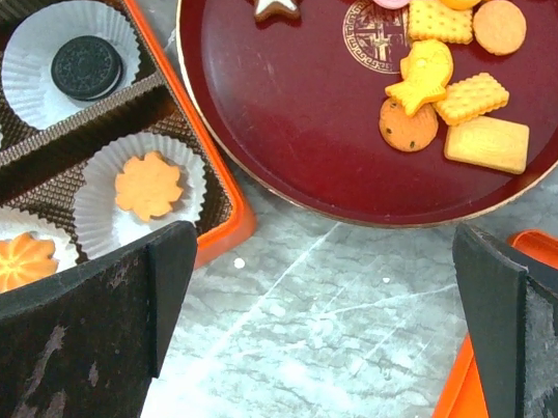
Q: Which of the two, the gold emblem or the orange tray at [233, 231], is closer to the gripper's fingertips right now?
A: the orange tray
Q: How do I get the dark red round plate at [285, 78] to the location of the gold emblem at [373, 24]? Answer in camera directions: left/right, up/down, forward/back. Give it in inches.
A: 2.5 in right; 1.7 in up; 0.4 in forward
